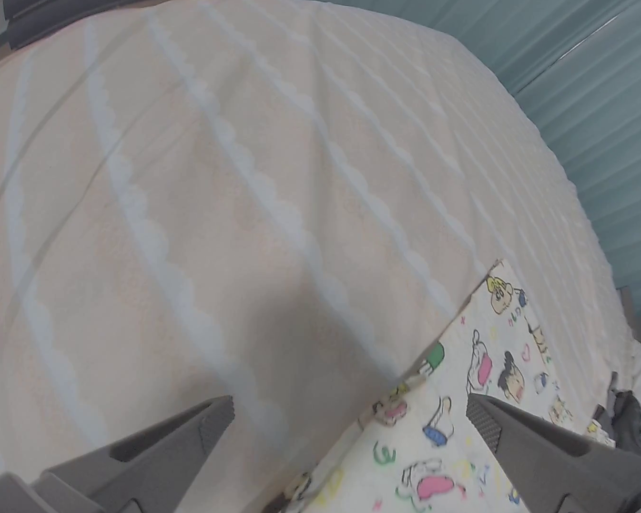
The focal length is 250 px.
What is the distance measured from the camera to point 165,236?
129 mm

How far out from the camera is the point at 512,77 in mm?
794

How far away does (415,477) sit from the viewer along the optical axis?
0.376 ft

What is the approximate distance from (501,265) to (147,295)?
0.308m

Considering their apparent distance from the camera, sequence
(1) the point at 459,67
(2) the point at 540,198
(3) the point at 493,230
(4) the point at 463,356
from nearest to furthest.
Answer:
(4) the point at 463,356, (3) the point at 493,230, (2) the point at 540,198, (1) the point at 459,67

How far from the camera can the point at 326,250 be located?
0.535ft

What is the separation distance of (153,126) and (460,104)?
1.545ft

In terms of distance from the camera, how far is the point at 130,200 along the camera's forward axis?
0.127 metres

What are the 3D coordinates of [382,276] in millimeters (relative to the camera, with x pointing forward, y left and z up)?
(172, -44, -14)

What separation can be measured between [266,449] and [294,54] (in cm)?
35.5

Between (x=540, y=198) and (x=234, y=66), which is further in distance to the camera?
(x=540, y=198)

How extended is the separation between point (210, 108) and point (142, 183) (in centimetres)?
8.3

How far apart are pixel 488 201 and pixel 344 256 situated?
23.9 centimetres

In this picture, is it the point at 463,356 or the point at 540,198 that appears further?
the point at 540,198

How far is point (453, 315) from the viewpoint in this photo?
182 mm

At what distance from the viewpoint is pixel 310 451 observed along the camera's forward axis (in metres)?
0.112

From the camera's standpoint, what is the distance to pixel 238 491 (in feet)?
0.299

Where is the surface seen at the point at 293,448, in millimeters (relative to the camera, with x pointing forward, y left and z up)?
(110, 17, -102)

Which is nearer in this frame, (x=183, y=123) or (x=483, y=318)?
(x=183, y=123)

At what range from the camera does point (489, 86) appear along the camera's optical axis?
1.902ft

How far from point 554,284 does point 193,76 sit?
0.542 meters

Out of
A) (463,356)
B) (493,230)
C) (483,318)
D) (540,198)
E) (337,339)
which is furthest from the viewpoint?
(540,198)

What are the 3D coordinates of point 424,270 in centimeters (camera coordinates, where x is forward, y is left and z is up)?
(18.9, -8.4, -1.1)
